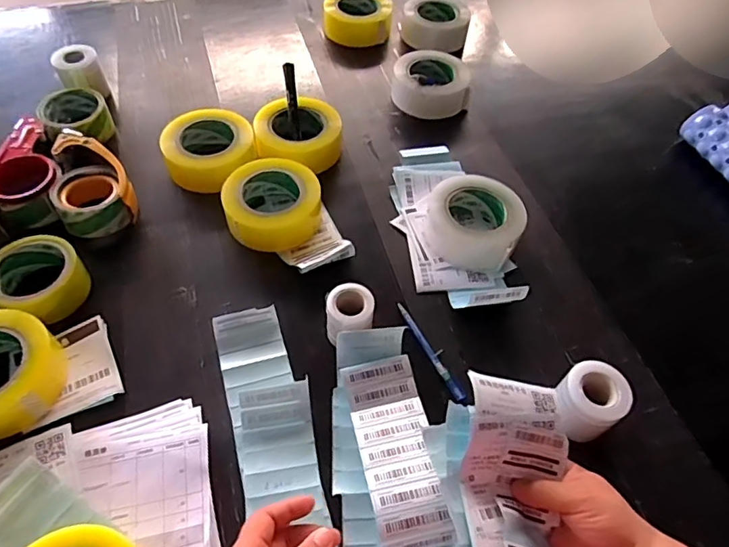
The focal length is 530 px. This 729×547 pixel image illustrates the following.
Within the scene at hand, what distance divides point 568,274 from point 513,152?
0.241 m

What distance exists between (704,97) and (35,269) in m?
1.039

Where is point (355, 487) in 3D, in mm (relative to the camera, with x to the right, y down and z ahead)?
(-8, 202, 496)

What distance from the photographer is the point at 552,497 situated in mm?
450

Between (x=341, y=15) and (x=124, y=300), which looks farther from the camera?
(x=341, y=15)

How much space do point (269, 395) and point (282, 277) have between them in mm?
159

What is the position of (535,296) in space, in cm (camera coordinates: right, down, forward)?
(20.8, 2.8, 64.2)

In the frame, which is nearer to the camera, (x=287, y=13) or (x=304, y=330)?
(x=304, y=330)

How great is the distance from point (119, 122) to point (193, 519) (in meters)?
0.602

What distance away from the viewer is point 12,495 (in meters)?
0.465

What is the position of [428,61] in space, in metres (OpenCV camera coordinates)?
(0.106, -0.355, 0.879)

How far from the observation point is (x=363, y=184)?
740 mm

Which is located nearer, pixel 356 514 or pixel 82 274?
pixel 356 514

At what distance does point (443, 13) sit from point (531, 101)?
0.278 meters

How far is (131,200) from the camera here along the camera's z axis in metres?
0.664

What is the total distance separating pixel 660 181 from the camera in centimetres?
79.5

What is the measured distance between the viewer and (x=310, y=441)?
1.731ft

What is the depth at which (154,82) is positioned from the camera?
859mm

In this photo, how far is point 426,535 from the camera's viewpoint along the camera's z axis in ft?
1.478

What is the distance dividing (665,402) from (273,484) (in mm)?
418

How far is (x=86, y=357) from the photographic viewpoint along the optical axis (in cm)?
56.5

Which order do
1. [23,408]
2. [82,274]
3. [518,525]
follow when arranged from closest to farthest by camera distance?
[518,525] → [23,408] → [82,274]

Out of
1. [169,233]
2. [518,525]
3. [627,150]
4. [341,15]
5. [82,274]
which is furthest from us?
[341,15]
